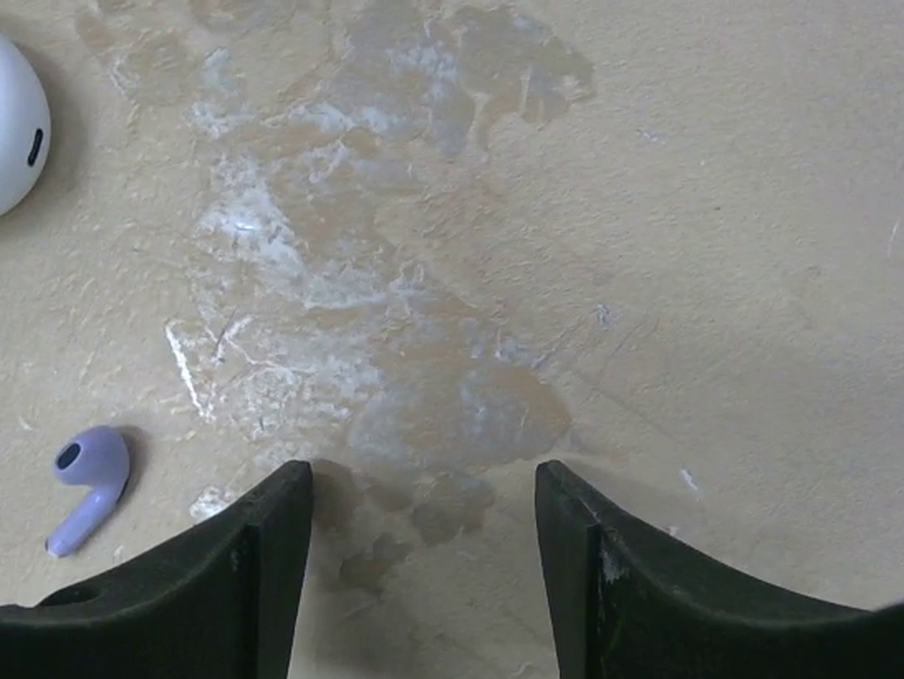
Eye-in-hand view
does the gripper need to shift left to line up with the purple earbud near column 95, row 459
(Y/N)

Y

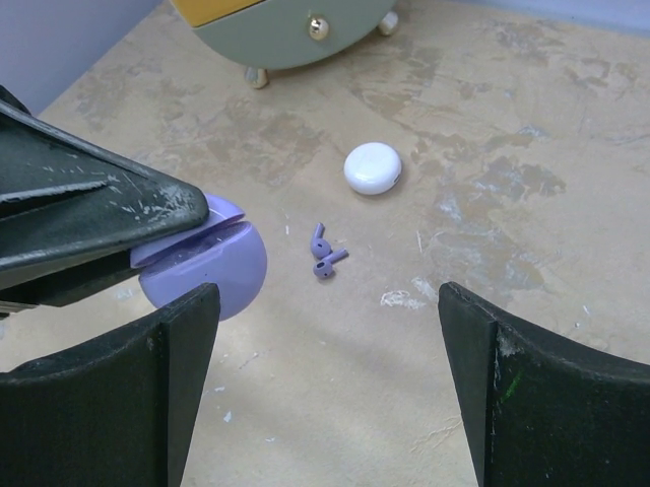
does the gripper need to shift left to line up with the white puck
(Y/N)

N

